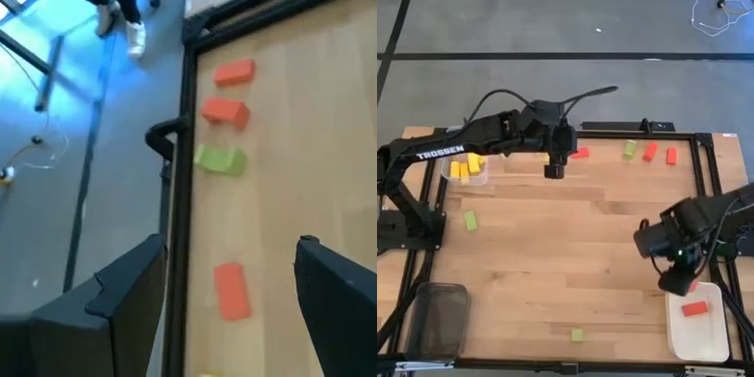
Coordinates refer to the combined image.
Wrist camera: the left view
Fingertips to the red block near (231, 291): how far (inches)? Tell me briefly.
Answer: Around 11.7 inches to the red block near (231, 291).
